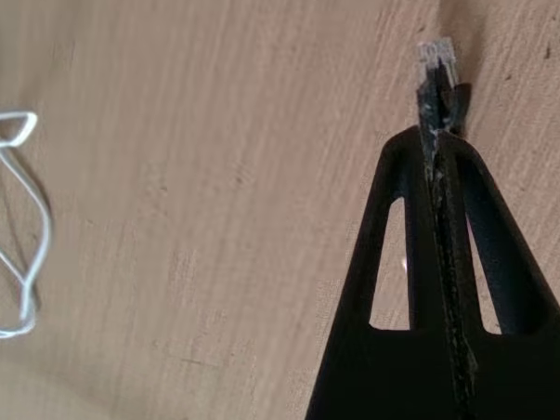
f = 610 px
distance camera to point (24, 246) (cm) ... 31
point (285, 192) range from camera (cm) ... 22
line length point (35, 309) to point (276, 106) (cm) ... 18
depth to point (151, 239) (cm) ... 27
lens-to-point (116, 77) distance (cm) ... 25
